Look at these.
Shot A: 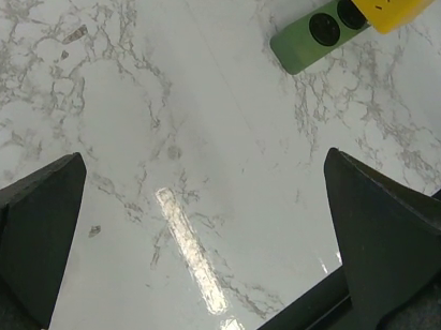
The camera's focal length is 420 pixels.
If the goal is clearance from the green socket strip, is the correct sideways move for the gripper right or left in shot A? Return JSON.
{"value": "left"}

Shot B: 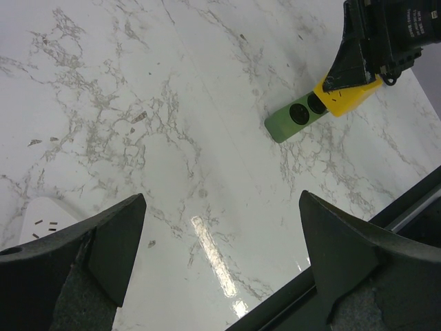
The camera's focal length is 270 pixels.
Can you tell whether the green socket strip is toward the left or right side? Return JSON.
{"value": "right"}

